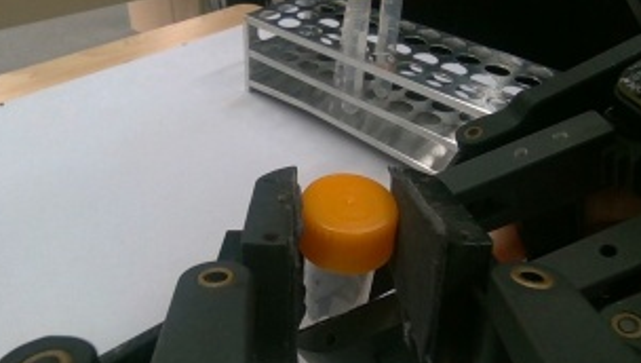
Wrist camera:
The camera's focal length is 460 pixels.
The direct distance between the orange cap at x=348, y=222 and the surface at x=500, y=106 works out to 0.245 meters.
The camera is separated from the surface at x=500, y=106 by 0.304 meters.
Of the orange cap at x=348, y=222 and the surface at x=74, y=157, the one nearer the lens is the orange cap at x=348, y=222.
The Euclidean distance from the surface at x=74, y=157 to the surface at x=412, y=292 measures 0.327 meters.
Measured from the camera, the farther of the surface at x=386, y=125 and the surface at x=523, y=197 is the surface at x=386, y=125.
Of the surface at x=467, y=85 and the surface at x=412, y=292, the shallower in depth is the surface at x=412, y=292.
